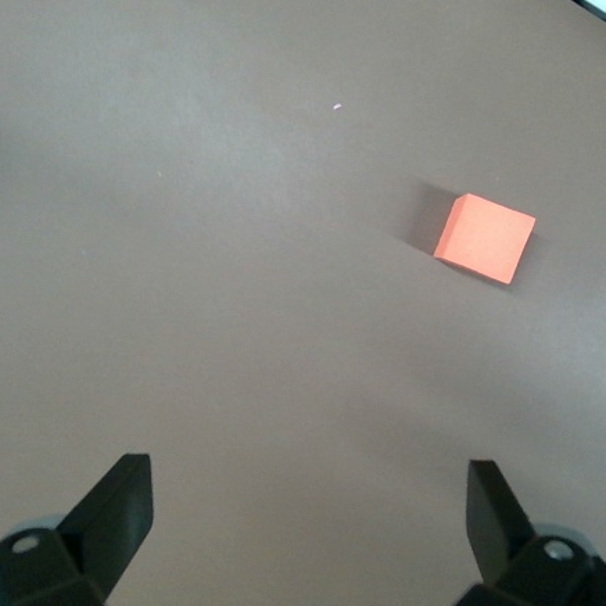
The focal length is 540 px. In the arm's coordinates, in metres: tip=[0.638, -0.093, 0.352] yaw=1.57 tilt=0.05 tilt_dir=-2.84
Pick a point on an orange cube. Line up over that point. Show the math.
Orange cube: pixel (486, 236)
Spot straight below the gripper: (340, 334)
Gap right in the picture ≈ 0.126 m
Gap up in the picture ≈ 0.090 m
Picture right, in the arm's axes = (cos(yaw), sin(yaw)) = (cos(1.57), sin(1.57)) = (0.001, 1.000)
Picture up, in the arm's axes = (-sin(yaw), cos(yaw)) = (-1.000, 0.001)
Move = gap right × picture right + gap up × picture up = 0.126 × (0.001, 1.000) + 0.090 × (-1.000, 0.001) = (-0.090, 0.126) m
New position = tip + move = (0.638, -0.093) + (-0.090, 0.126) = (0.548, 0.033) m
Length of the move = √((-0.090)² + 0.126²) = 0.155 m
Lined up already (within 0.02 m)? 0.155 ≥ 0.02, so no
